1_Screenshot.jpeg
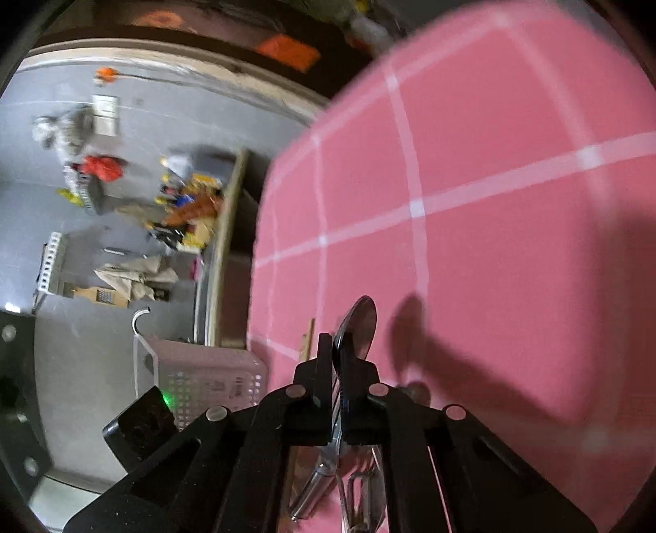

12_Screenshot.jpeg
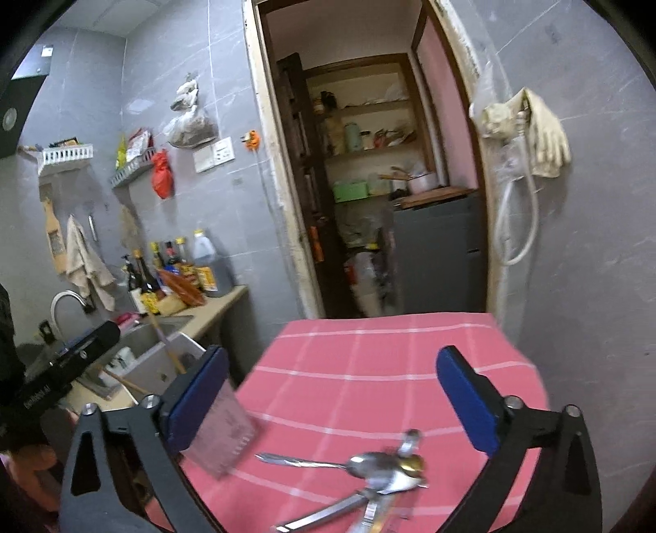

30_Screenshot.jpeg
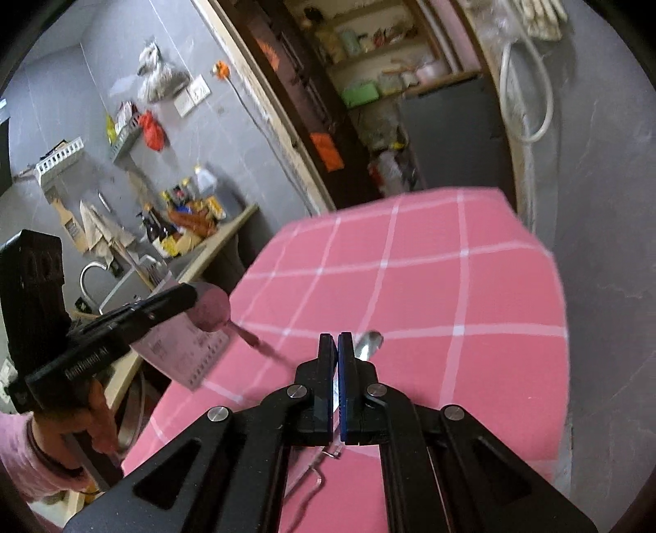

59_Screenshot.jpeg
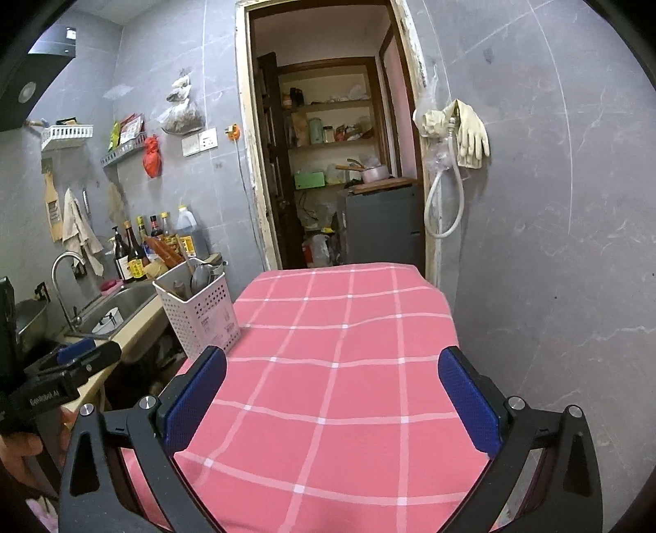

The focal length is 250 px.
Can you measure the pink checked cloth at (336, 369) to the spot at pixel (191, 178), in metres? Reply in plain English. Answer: The distance from the pink checked cloth at (336, 369) to the spot at pixel (191, 178) is 0.994m.
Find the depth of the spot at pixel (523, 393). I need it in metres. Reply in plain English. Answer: Seen from the camera, the spot at pixel (523, 393) lies at a depth of 0.550m.
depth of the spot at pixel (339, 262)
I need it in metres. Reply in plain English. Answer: The camera depth at the spot at pixel (339, 262) is 2.084m.
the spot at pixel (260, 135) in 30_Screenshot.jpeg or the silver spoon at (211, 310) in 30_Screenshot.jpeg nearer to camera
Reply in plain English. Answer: Depth-wise, of the spot at pixel (260, 135) in 30_Screenshot.jpeg and the silver spoon at (211, 310) in 30_Screenshot.jpeg, the nearer is the silver spoon at (211, 310) in 30_Screenshot.jpeg.
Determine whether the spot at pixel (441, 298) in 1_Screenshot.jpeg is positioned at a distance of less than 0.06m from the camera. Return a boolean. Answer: false
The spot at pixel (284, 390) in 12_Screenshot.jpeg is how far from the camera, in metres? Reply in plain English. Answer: The camera is separated from the spot at pixel (284, 390) in 12_Screenshot.jpeg by 0.389m.
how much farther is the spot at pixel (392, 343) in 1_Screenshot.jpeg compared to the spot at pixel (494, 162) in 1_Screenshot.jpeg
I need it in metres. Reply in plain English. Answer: Depth-wise, the spot at pixel (392, 343) in 1_Screenshot.jpeg exceeds the spot at pixel (494, 162) in 1_Screenshot.jpeg by 0.042m.
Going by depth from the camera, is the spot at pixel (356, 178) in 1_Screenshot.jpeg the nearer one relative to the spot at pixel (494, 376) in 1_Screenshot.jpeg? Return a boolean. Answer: false
